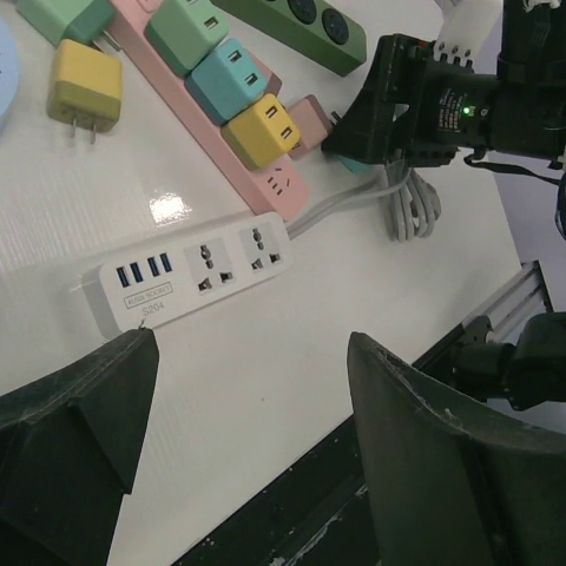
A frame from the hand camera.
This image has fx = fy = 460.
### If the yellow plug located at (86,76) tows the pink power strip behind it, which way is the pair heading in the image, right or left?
left

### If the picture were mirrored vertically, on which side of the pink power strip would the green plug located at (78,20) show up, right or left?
left

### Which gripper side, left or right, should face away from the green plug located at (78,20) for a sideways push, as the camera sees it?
right

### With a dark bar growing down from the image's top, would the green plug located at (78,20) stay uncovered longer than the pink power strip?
no

